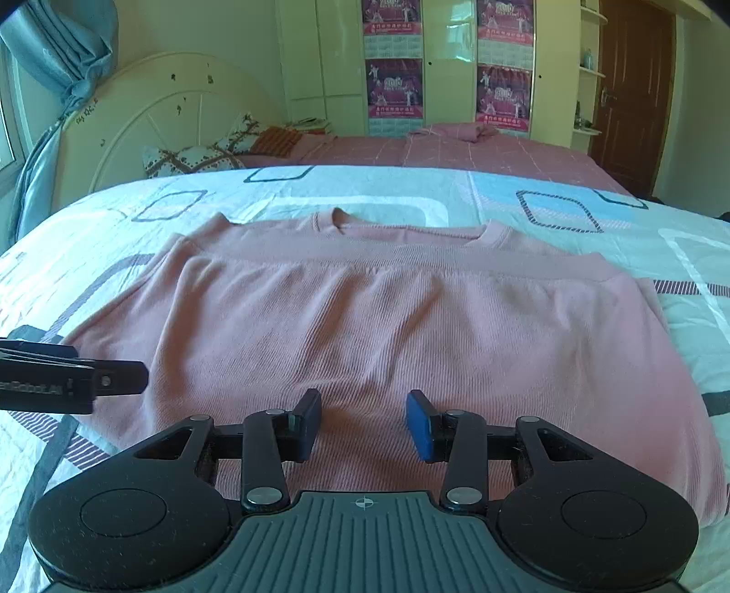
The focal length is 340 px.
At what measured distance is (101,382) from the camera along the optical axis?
0.423 feet

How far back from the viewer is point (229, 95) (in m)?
1.446

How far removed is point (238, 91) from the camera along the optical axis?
151.8 centimetres

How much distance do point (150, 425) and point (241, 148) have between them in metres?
1.596

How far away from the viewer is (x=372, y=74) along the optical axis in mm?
1913

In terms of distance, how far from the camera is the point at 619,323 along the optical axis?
0.215 metres

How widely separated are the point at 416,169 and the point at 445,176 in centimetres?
5.3

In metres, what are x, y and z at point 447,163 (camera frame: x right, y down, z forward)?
(0.314, -0.576, 1.179)

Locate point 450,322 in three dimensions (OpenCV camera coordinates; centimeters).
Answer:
(5.5, 0.5, 21.7)

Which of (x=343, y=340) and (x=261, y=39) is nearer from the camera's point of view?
(x=343, y=340)

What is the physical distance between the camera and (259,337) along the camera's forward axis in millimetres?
220

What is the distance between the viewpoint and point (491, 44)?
1.594 metres

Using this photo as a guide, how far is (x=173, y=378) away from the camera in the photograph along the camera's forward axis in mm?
195

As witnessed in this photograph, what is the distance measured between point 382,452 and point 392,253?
18.9 centimetres

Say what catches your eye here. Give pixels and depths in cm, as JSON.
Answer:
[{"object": "headboard", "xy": [149, 123], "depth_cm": 99.2}]

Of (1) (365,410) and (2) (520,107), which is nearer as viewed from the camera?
(1) (365,410)

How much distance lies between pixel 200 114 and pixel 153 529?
1734 millimetres

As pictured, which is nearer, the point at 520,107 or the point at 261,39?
the point at 261,39
